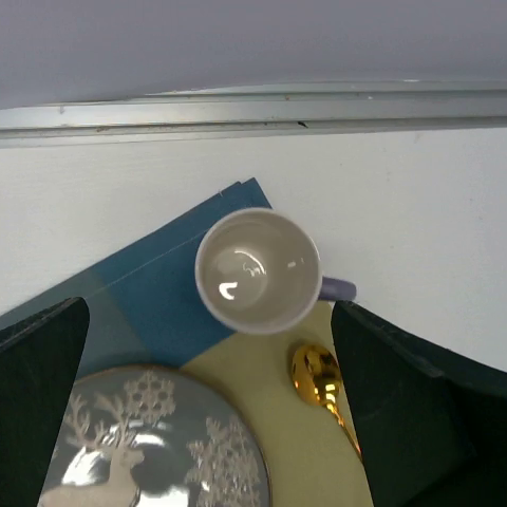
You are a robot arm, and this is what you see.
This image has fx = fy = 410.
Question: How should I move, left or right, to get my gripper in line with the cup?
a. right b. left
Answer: a

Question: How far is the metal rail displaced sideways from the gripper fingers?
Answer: right by 0.8 cm

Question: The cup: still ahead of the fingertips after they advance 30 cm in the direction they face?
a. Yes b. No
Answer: b

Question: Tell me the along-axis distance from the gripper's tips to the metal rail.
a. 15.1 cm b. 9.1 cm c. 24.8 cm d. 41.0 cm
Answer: c

